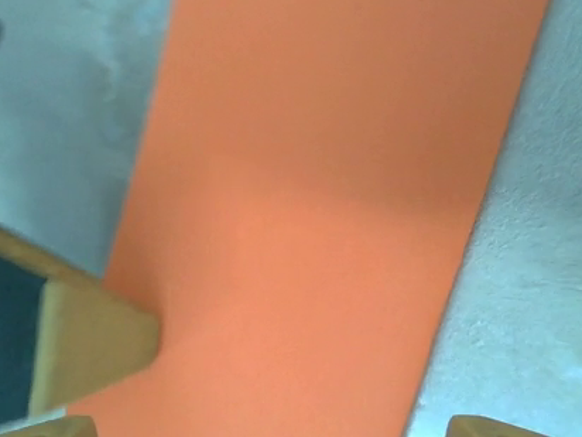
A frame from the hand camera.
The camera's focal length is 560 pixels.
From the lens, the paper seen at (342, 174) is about 0.152 metres away.
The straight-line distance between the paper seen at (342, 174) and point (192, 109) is 0.057 metres.
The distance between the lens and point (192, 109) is 0.178 metres.
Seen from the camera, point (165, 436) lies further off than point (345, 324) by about 0.041 metres.
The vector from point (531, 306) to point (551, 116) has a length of 0.043 metres.
